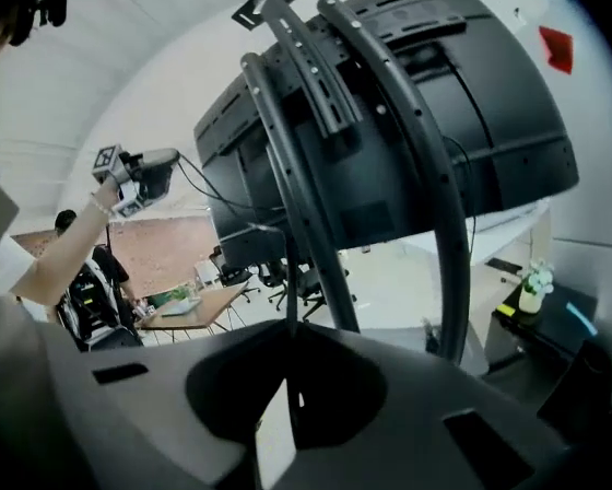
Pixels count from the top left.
In this image, the depth of the spot at (192,303) is roughly 108.0 cm.
The spot at (293,166) lies at a distance from the spot at (271,194) of about 20.3 cm.
The spot at (293,166) lies at roughly 26.1 cm from the camera.
The spot at (372,308) appears at a camera distance of 162.9 cm.
The distance from the spot at (192,303) to the spot at (330,109) is 142.9 cm.
